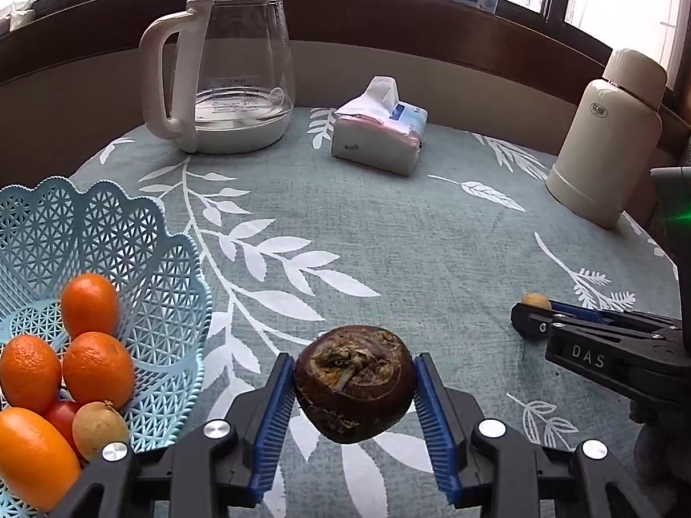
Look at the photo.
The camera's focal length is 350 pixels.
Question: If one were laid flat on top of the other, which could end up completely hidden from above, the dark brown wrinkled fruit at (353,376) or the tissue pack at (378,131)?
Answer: The dark brown wrinkled fruit.

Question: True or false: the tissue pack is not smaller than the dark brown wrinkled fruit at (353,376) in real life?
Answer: True.

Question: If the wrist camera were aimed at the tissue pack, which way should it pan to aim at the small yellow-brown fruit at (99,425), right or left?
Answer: Left.

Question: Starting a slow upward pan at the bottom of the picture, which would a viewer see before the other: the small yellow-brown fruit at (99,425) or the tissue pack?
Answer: The small yellow-brown fruit.

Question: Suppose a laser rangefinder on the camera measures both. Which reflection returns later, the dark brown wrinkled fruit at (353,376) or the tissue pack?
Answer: The tissue pack.

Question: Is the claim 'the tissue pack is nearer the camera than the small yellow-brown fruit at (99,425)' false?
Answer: Yes.

